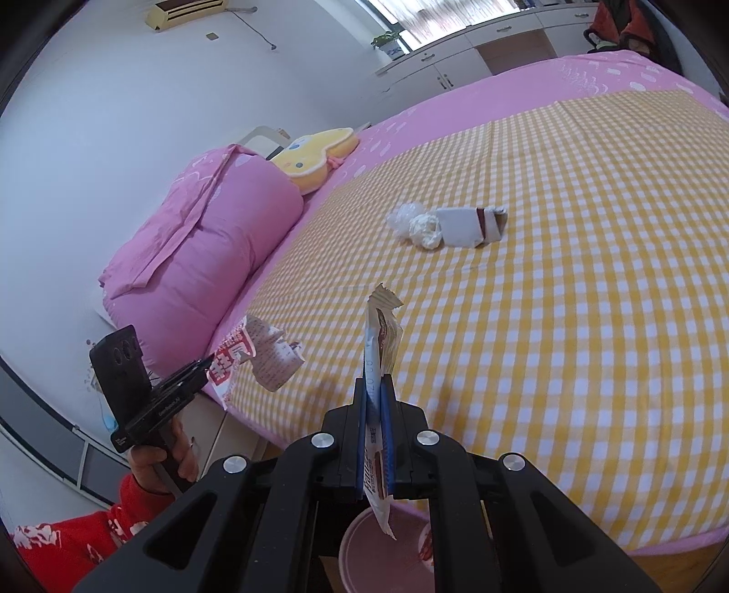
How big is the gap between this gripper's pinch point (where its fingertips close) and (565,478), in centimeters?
15.3

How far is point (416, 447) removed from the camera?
0.236 feet

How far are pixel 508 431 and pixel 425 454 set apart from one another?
5.91 inches

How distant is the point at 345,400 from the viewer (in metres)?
0.31

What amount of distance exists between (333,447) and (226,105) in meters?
2.12

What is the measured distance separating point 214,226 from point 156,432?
671 millimetres

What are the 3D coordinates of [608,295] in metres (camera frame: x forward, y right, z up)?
(0.171, 0.203, 0.016)

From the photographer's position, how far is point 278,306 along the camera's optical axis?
0.57m

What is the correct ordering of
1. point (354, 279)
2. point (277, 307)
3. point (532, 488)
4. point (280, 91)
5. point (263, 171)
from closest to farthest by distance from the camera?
point (532, 488), point (354, 279), point (277, 307), point (263, 171), point (280, 91)

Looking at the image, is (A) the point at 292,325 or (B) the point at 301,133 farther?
(B) the point at 301,133

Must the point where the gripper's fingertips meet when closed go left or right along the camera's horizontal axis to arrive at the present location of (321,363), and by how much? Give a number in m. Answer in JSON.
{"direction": "left", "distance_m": 0.064}

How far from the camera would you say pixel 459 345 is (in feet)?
0.83

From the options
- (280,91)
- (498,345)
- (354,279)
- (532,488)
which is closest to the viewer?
(532,488)

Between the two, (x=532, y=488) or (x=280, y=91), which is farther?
(x=280, y=91)

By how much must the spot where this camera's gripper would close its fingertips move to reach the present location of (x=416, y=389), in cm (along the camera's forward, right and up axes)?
(12.8, 4.5, -3.5)

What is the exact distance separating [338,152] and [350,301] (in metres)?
0.96

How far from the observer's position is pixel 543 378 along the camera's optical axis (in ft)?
0.59

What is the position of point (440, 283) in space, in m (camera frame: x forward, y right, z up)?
(0.319, 0.085, 0.036)

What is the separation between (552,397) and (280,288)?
1.931 feet

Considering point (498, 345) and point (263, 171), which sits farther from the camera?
point (263, 171)

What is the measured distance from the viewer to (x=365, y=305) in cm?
38.8

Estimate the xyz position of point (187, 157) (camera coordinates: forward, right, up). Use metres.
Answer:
(1.182, -1.044, 0.906)

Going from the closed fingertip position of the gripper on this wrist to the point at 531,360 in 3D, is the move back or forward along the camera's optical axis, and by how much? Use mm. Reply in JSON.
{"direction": "forward", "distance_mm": 67}

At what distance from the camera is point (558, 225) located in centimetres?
24.5

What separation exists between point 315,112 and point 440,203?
7.044ft

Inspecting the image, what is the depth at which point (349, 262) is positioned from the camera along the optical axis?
0.49 metres

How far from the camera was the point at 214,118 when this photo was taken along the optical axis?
1.27m
